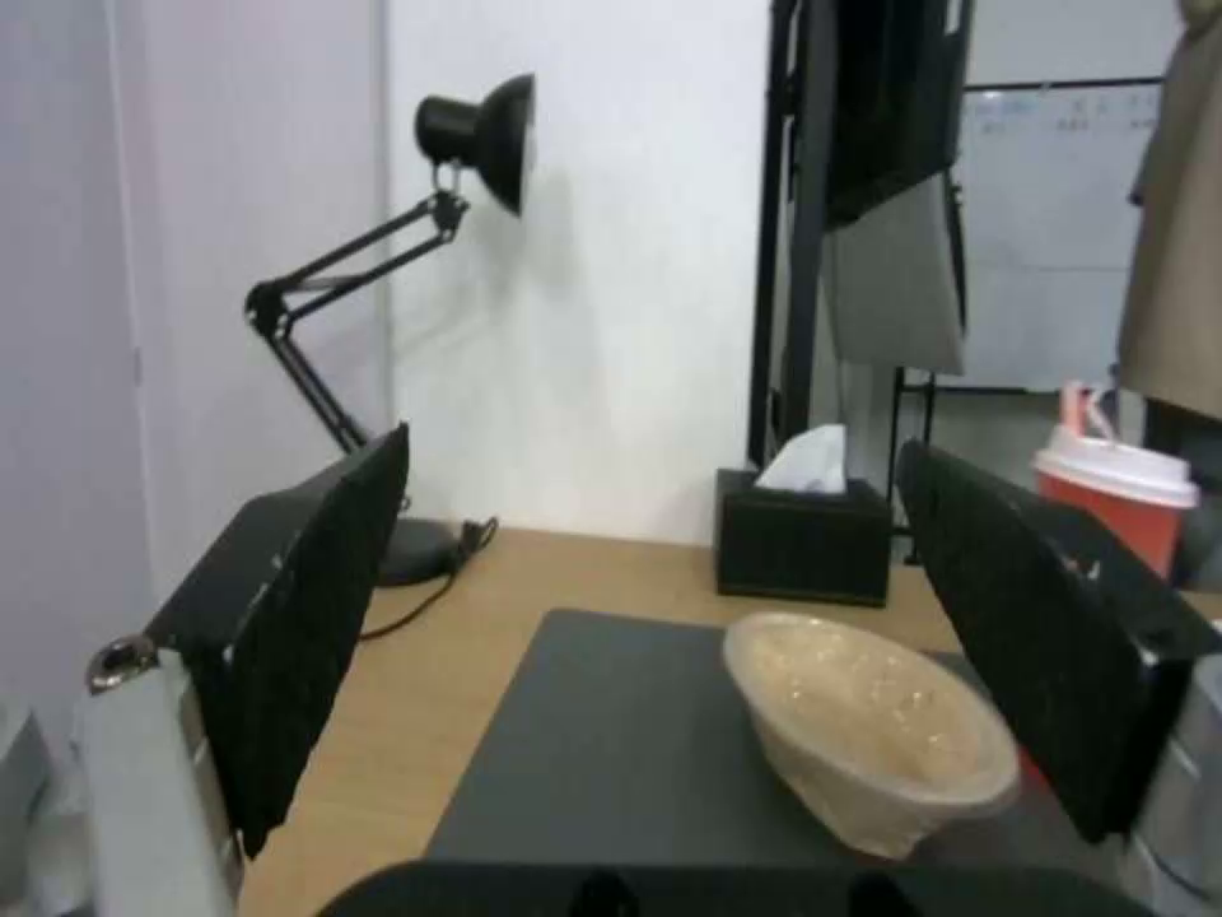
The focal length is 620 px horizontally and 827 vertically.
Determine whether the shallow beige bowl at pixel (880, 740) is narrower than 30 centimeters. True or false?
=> true
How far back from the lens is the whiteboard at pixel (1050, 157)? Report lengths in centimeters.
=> 238
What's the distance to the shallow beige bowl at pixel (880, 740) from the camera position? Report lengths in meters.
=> 0.45
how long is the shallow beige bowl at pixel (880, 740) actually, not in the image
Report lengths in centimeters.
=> 20
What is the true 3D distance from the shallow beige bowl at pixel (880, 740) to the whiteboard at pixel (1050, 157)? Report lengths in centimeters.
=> 267
